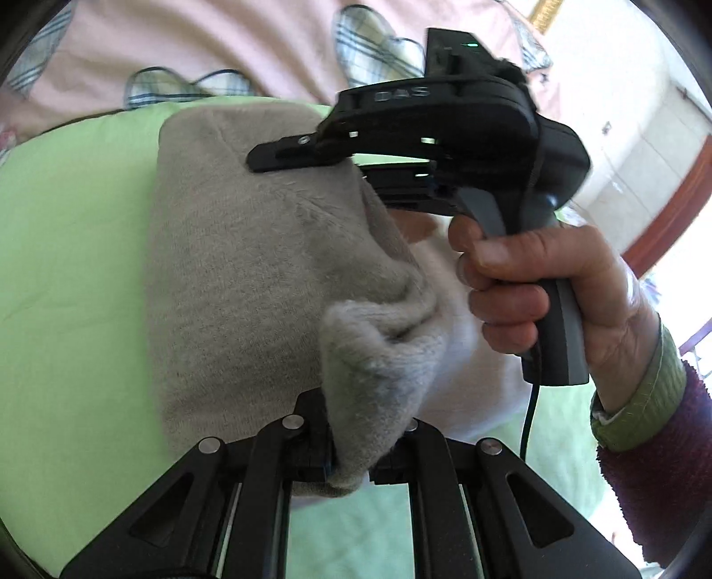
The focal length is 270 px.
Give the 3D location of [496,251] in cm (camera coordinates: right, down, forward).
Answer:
(5.2, -1.7, 8.8)

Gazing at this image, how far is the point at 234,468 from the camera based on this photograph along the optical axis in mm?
63

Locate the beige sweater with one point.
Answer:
(248, 275)

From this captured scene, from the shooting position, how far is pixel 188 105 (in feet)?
0.78

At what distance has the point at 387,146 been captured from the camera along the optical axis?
94 mm

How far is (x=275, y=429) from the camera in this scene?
0.242 ft

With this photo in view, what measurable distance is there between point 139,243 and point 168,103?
0.744ft

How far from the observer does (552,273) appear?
0.276ft

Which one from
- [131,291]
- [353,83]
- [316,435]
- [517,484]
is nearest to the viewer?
[517,484]

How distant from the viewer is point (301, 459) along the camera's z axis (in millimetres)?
66

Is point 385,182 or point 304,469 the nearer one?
point 304,469

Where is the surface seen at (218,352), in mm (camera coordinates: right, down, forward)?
(-62, 25, 115)

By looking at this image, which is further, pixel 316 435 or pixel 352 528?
pixel 352 528

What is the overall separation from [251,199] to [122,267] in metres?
0.13

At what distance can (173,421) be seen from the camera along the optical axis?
4.24 inches

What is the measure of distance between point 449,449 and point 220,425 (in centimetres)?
10.2

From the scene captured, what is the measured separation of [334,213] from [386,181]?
3.8 centimetres

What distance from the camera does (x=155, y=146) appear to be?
0.695ft
